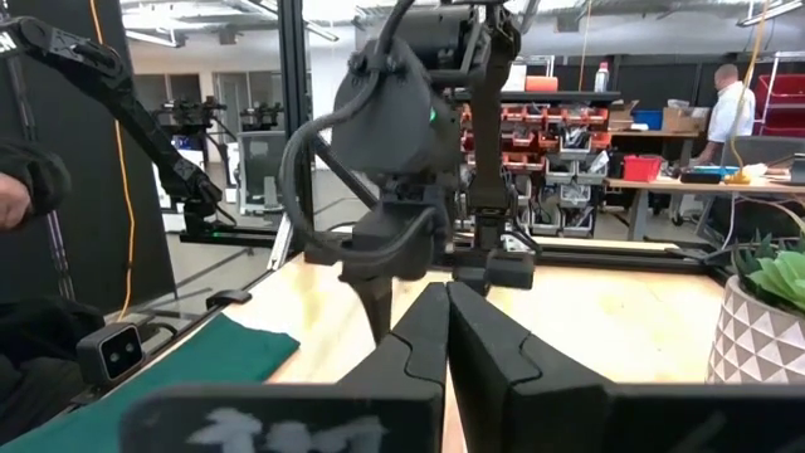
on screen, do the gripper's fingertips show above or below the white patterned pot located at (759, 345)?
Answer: Above
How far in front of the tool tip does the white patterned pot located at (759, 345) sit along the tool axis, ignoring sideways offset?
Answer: 148 mm
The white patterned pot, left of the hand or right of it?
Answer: Right
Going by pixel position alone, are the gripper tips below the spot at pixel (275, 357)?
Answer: No
